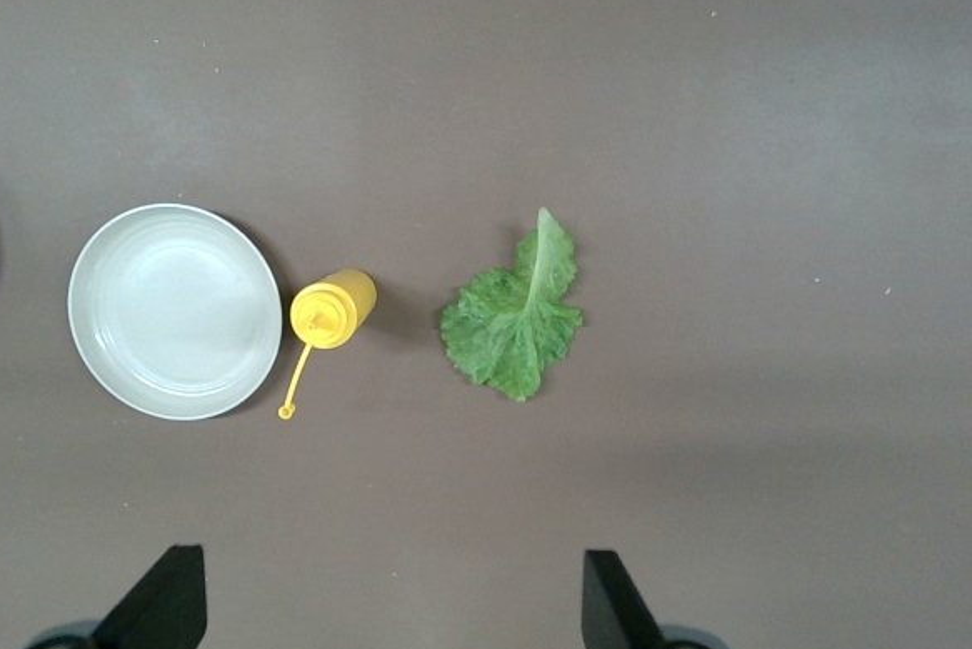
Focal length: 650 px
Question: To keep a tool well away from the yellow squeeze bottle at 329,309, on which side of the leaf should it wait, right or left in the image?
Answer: Right

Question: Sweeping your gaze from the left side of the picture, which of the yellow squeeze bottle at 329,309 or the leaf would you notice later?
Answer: The leaf

